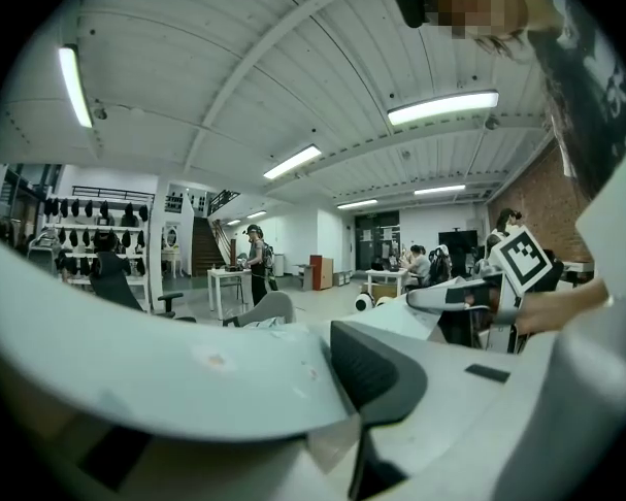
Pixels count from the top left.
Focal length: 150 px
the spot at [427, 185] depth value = 308.6 cm
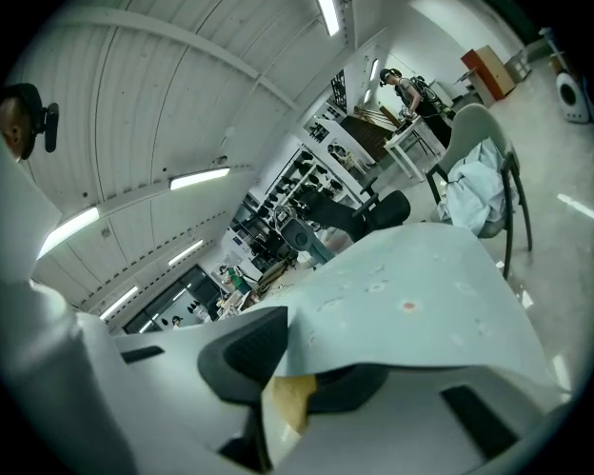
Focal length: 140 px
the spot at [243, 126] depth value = 215.9 cm
